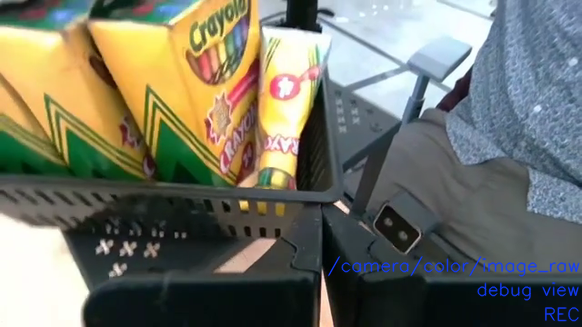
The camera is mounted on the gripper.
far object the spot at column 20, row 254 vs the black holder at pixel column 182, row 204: The spot at column 20, row 254.
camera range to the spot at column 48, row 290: 25 centimeters.
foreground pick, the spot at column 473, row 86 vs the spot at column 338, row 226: The spot at column 338, row 226.
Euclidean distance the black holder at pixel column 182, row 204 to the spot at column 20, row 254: 26 centimeters.
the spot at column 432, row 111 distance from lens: 74 centimeters.
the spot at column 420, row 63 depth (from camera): 72 centimeters.
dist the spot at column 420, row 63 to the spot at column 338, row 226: 75 centimeters.
